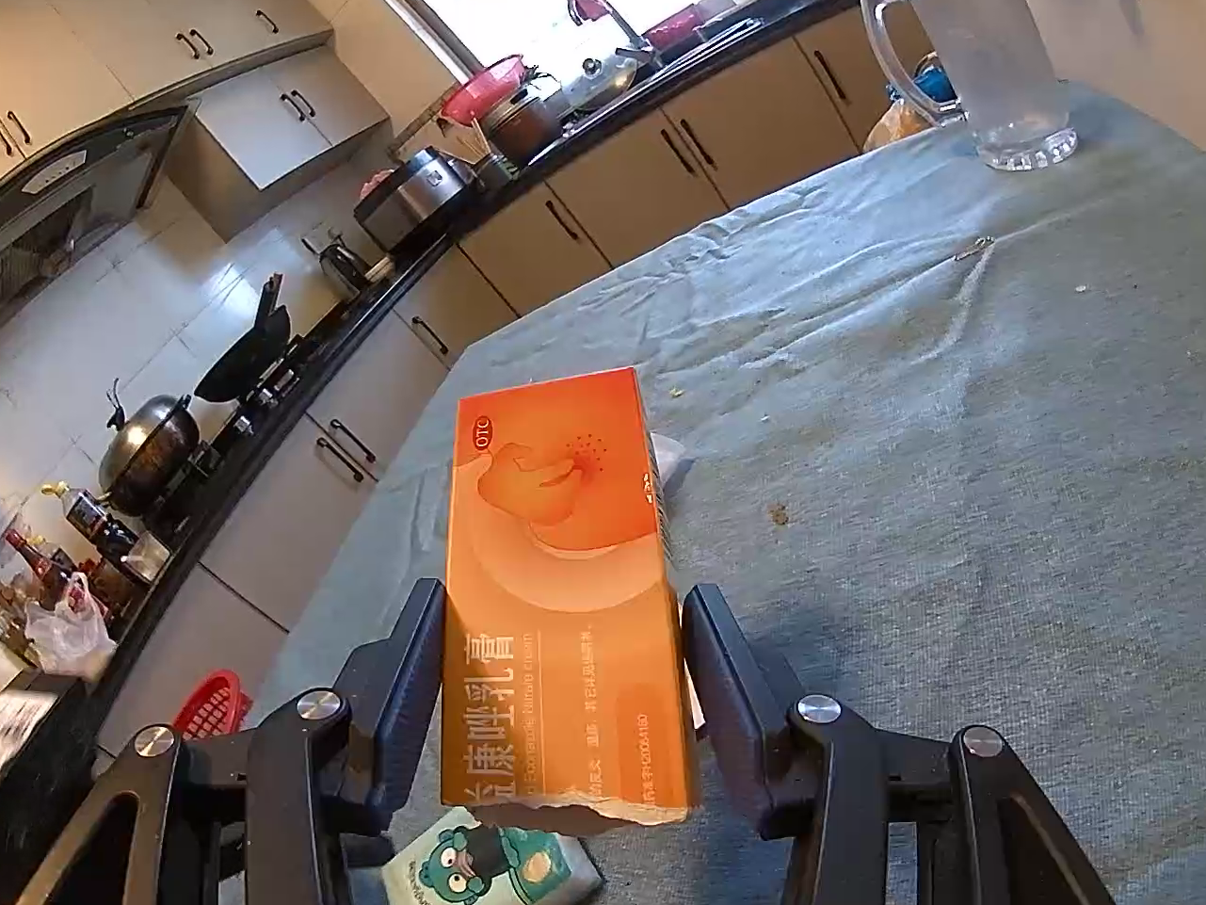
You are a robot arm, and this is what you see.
1. Would tapping the red basket at (212, 703) from the left move it closer to the middle of the image?
a. no b. yes
b
2. Starting from the middle of the photo, should the arm slide left or right to touch the red basket at (212, 703)?
a. right b. left
b
